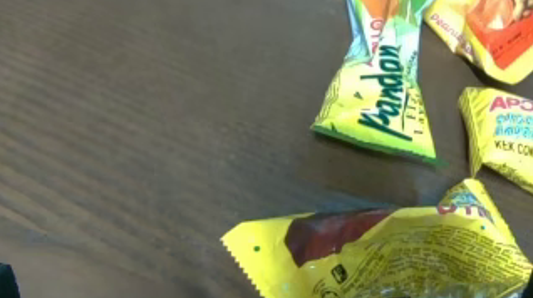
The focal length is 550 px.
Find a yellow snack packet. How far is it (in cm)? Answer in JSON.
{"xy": [382, 277], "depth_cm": 18.1}
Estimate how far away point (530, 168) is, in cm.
23.8
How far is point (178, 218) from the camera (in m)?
0.22
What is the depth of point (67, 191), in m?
0.22
